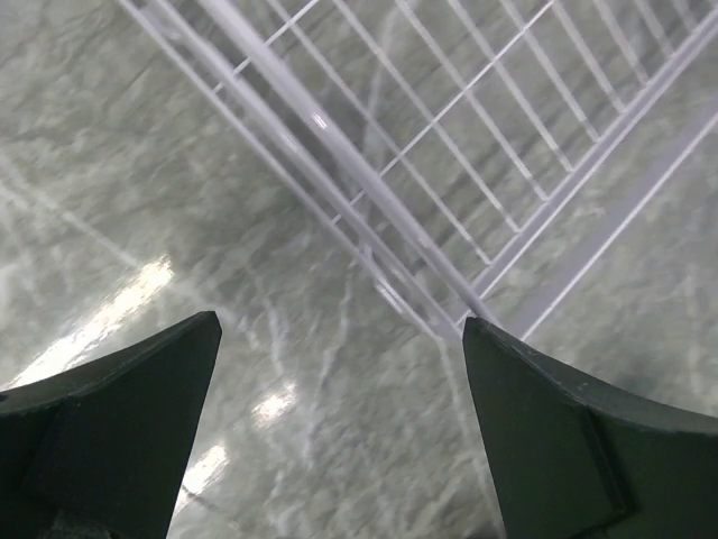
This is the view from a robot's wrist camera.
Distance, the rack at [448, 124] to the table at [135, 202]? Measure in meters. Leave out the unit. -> 0.198
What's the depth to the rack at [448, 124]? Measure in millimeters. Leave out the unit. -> 289
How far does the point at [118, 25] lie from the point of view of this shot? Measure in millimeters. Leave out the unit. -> 231
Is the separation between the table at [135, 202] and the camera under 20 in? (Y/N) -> Y
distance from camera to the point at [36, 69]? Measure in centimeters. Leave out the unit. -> 22.2
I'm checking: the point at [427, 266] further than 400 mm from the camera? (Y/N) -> N
